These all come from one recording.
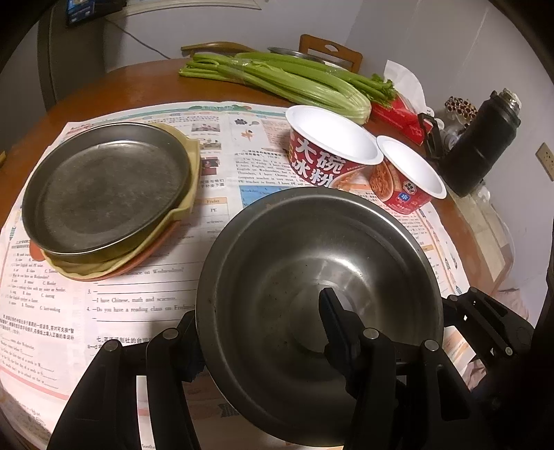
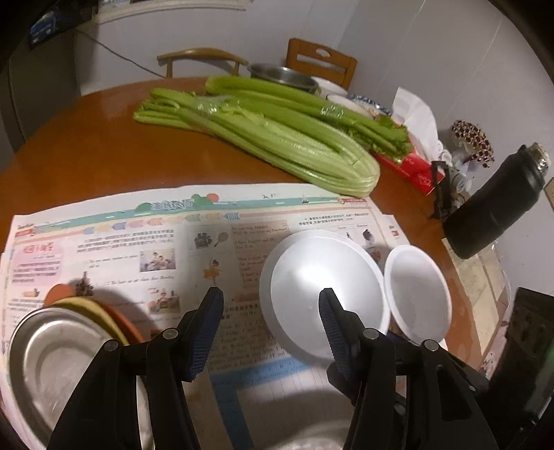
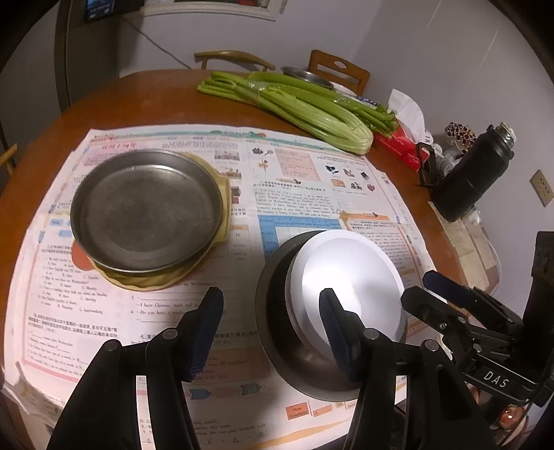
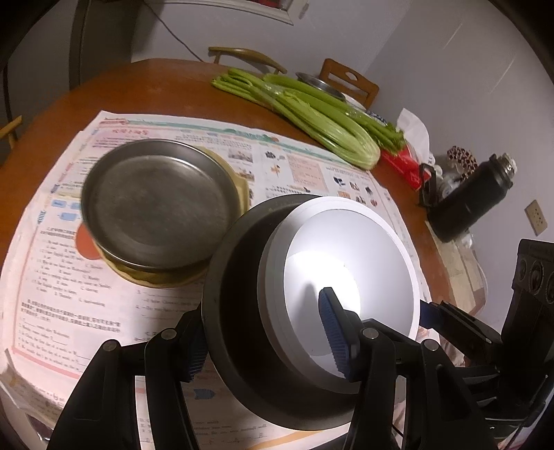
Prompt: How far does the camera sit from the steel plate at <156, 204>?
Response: about 16.4 centimeters

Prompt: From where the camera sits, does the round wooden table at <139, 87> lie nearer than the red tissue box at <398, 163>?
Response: yes

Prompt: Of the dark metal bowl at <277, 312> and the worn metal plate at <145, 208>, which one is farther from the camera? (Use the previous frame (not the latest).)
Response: the worn metal plate

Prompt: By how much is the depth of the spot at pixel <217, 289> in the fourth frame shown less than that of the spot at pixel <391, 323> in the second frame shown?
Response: 6.1 centimeters

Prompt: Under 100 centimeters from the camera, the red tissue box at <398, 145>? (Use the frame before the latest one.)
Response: yes

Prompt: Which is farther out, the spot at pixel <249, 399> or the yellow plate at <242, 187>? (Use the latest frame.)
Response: the yellow plate at <242, 187>

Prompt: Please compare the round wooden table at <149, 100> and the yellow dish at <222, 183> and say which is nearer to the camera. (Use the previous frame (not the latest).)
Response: the yellow dish

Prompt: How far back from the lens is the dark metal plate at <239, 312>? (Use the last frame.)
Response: about 9.4 centimeters

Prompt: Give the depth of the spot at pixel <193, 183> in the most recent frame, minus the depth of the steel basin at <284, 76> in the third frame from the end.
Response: -21.7 centimeters

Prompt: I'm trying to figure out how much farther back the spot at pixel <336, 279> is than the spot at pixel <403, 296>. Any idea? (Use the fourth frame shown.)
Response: about 2.7 centimeters

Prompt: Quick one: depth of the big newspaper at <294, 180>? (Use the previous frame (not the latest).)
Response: about 28.4 centimeters

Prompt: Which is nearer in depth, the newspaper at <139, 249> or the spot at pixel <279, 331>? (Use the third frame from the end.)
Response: the spot at pixel <279, 331>

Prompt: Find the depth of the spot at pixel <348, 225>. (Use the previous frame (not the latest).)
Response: about 26.4 centimeters

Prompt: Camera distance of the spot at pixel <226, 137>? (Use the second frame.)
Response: about 26.7 centimeters

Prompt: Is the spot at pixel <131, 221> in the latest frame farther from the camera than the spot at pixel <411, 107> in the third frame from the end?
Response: no

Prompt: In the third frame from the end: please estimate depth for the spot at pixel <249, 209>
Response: about 22.9 centimeters

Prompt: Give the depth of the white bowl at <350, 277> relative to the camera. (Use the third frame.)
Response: about 18.5 centimeters

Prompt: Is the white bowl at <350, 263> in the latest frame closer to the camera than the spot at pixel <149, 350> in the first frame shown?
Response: no

